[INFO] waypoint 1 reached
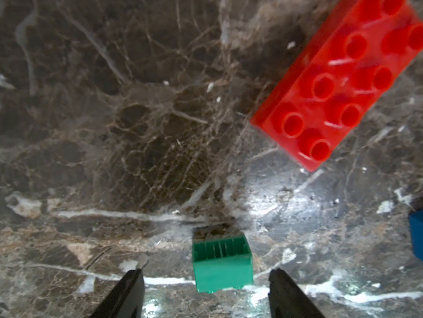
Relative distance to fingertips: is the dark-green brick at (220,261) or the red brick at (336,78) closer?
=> the dark-green brick
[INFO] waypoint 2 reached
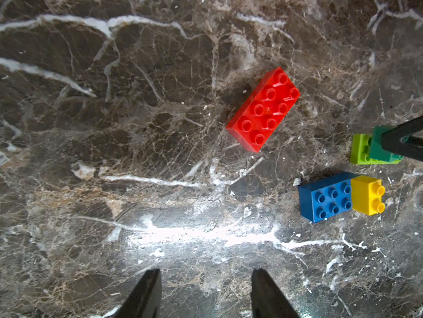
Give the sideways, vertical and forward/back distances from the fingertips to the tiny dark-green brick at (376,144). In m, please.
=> 0.174 m to the right, 0.014 m up and 0.128 m forward
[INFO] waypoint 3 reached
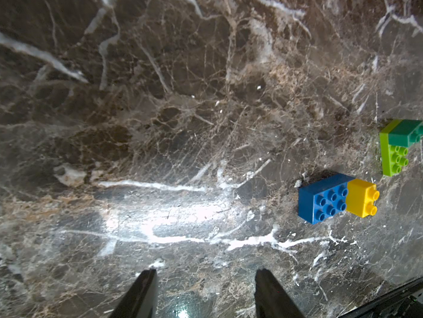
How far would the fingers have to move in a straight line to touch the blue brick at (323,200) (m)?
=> 0.161 m
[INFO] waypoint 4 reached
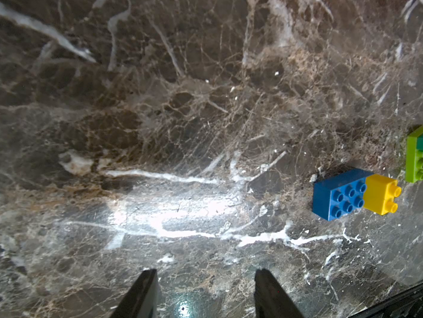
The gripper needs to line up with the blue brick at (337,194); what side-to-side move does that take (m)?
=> 0.123 m to the right
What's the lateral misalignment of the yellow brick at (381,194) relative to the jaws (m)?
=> 0.168 m to the right
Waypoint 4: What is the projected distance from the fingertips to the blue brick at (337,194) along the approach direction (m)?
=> 0.093 m
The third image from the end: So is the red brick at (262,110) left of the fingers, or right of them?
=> right
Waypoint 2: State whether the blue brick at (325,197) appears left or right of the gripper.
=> right
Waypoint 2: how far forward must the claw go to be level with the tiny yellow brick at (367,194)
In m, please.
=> 0.098 m
